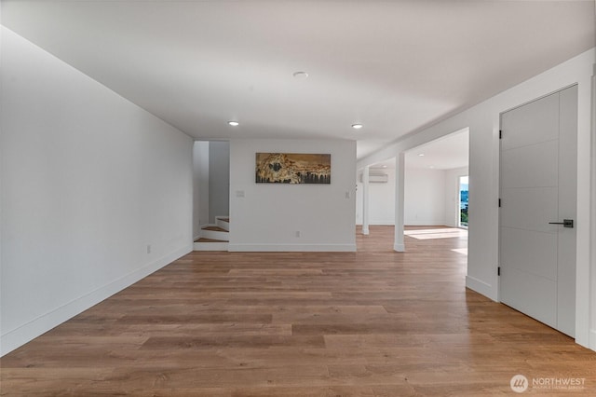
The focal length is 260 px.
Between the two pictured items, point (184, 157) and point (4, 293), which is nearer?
point (4, 293)

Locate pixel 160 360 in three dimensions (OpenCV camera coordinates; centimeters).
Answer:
(-100, 118, 190)

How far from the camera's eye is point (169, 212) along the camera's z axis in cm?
467

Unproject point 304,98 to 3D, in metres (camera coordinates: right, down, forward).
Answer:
(0.08, -1.25, 3.25)

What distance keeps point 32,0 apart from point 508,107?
14.2 feet

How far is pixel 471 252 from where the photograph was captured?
3.57 metres

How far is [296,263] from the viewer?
15.6 feet

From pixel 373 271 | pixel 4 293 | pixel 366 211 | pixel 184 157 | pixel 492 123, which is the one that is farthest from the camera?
pixel 366 211

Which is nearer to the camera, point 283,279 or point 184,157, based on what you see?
point 283,279

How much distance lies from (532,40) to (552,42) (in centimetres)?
20

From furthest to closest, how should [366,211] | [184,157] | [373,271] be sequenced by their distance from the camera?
[366,211] > [184,157] > [373,271]

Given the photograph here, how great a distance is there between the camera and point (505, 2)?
162 centimetres

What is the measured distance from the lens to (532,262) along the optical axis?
271cm

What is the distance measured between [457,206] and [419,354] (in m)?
10.5

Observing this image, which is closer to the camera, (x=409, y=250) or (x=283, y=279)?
(x=283, y=279)

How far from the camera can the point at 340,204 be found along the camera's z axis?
5.84 metres

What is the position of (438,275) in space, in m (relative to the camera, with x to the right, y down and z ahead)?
(2.23, 1.22, 4.14)

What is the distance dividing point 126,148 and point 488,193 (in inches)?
185

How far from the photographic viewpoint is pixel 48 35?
6.63 ft

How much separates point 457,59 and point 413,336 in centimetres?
246

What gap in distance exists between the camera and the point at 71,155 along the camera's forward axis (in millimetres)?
2543

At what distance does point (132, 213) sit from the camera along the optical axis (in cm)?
353

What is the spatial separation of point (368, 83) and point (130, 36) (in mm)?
2197
